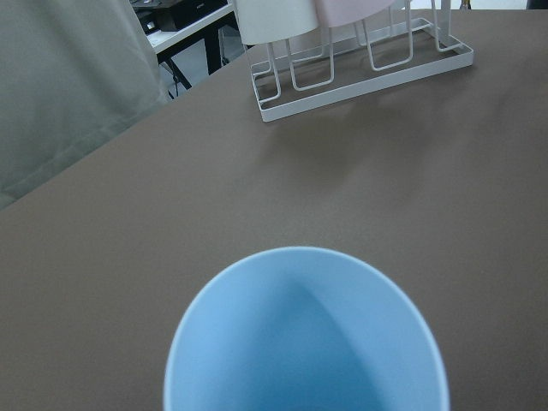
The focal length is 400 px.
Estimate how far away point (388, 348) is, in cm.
13.6
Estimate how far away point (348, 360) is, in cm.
15.7
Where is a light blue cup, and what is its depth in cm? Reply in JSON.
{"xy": [300, 329], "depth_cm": 15.7}
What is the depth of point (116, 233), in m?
0.339
